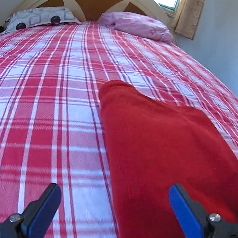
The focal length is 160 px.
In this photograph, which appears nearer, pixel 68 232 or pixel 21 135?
pixel 68 232

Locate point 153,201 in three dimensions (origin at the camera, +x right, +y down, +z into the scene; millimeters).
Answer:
(33, 76, 132)

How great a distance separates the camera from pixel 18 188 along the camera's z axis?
0.150m

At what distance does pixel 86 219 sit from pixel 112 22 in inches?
52.60

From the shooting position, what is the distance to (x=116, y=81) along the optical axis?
0.986ft

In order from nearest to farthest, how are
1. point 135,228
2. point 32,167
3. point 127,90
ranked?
point 135,228 < point 32,167 < point 127,90

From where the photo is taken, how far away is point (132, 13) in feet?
3.999

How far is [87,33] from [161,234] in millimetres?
979

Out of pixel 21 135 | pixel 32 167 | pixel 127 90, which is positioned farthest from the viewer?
pixel 127 90

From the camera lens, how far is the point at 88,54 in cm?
53.9

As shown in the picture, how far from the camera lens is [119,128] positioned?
20.7cm

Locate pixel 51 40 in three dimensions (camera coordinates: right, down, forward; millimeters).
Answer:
(-312, -389, 644)

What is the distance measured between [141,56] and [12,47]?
57.1cm

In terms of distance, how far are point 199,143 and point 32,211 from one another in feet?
0.710

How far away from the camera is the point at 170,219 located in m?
0.123

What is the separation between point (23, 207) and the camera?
13.4 centimetres

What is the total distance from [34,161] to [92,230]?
4.57 inches

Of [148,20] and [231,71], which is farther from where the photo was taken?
[231,71]

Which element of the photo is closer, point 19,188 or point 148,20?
point 19,188

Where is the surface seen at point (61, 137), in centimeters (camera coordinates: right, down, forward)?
(-8.6, 2.7, 22.7)

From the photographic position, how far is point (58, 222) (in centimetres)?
13.4

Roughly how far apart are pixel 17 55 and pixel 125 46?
491mm

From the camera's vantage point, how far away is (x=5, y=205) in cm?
12.7
